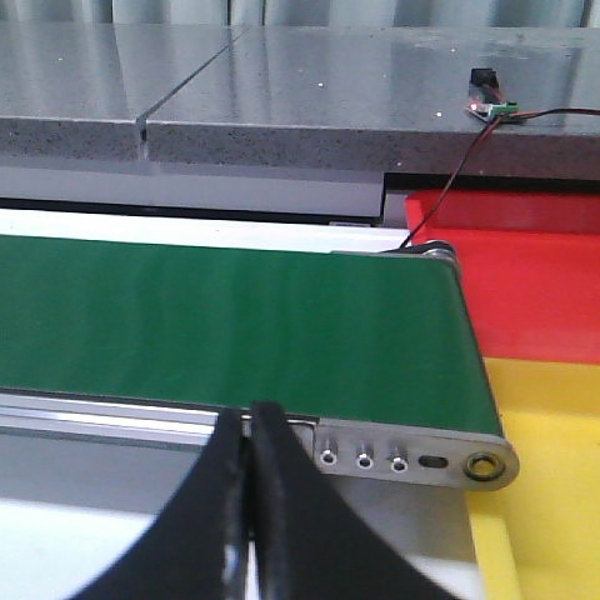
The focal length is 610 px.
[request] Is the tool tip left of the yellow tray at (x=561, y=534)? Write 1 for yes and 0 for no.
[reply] 1
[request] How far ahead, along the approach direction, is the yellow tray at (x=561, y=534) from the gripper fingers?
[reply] Only counting the approach direction, the yellow tray at (x=561, y=534) is forward of the fingertip plane by 4.8 in.
